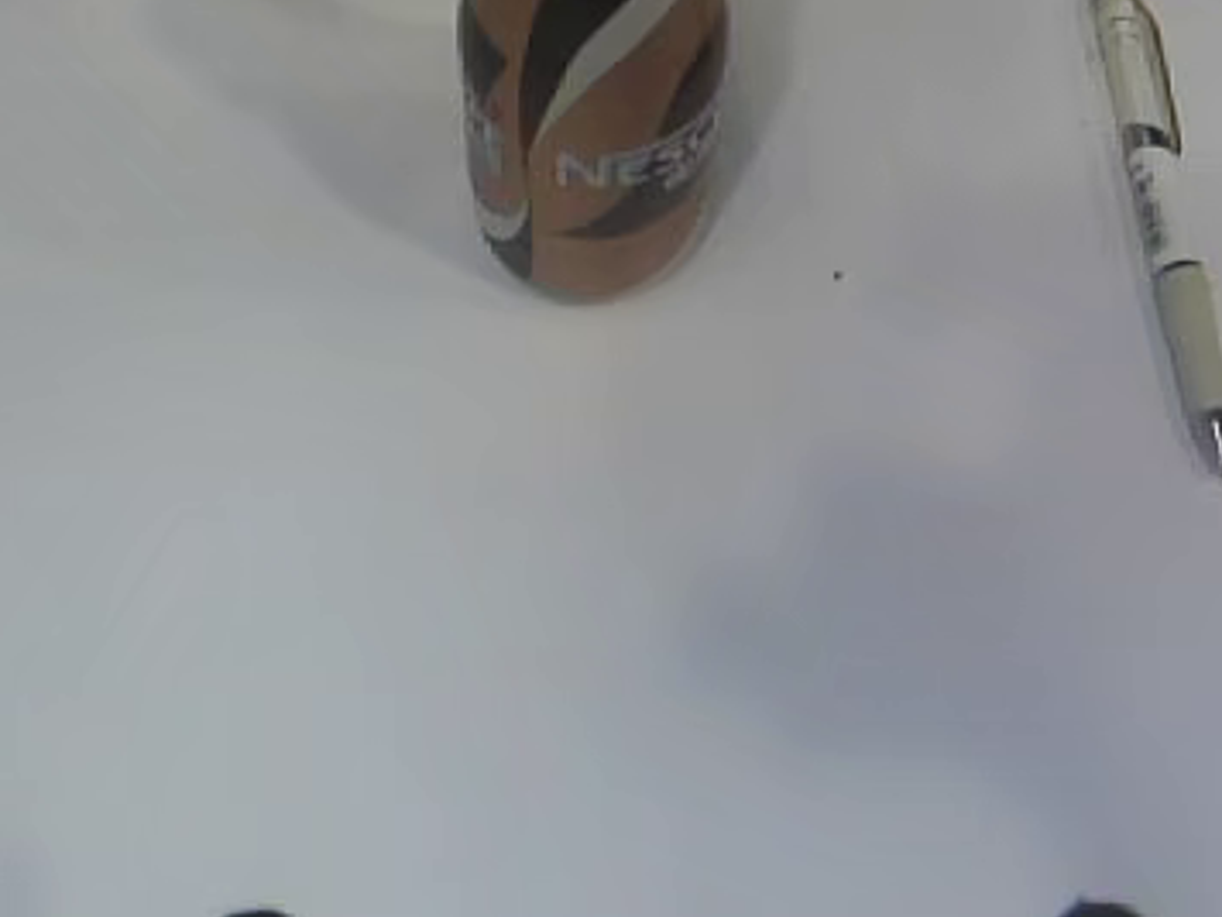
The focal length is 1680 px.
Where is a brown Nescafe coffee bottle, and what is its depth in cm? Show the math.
Pixel: (592, 18)
Edges: (461, 56), (725, 56)
Span in the image = 725 - 461 = 264 px
Actual span: about 5.2 cm
Distance from the camera = focal length * actual span / span in the image = 1680 * 5.2 / 264 = 33.1 cm
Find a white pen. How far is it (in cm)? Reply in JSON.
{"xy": [1134, 53], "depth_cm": 43.8}
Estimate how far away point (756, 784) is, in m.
0.380
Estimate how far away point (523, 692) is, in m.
0.383
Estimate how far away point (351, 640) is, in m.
0.384
